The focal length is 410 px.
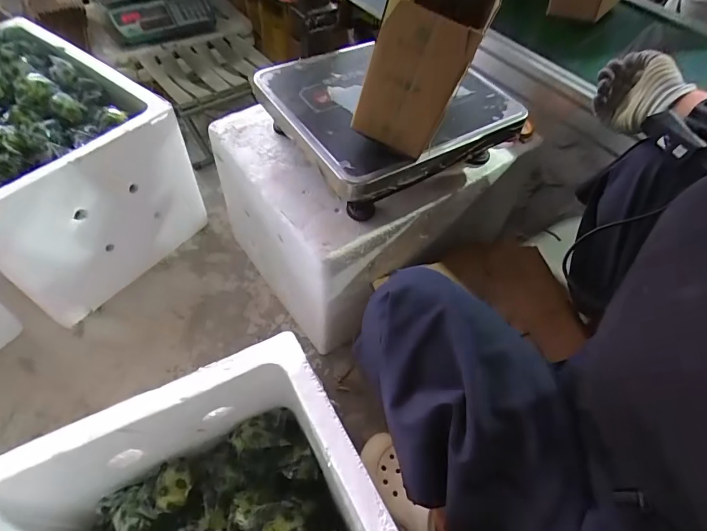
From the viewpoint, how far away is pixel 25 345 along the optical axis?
81.8cm

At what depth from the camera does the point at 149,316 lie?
845 millimetres

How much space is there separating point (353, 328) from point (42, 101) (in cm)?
71.7

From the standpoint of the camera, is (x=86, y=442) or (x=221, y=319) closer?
(x=86, y=442)

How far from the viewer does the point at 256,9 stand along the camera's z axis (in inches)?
62.55

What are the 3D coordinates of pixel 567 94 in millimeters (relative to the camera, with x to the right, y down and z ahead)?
(427, -342, 823)

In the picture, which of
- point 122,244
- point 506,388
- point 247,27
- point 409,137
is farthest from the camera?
point 247,27

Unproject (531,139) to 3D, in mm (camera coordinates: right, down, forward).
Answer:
(331, -234, 765)

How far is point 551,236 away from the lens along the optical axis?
41.41 inches

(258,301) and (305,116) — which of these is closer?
(305,116)

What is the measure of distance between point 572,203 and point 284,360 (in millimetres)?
977

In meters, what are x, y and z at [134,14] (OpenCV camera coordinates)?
(-0.695, -0.793, 1.305)

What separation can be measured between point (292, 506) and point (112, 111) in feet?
2.398

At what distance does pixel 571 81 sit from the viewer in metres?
0.748

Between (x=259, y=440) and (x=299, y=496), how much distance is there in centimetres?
9.6

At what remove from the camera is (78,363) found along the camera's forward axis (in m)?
0.754

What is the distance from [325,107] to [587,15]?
75.4 cm

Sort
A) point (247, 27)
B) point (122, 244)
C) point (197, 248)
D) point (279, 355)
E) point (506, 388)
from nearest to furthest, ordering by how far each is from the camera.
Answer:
point (506, 388), point (279, 355), point (122, 244), point (197, 248), point (247, 27)

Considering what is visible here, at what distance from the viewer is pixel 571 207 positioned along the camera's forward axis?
3.659ft

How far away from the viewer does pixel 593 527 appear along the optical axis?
357 mm

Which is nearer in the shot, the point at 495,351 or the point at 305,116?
the point at 495,351

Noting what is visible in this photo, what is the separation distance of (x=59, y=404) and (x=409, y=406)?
655 mm

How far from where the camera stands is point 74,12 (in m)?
1.164
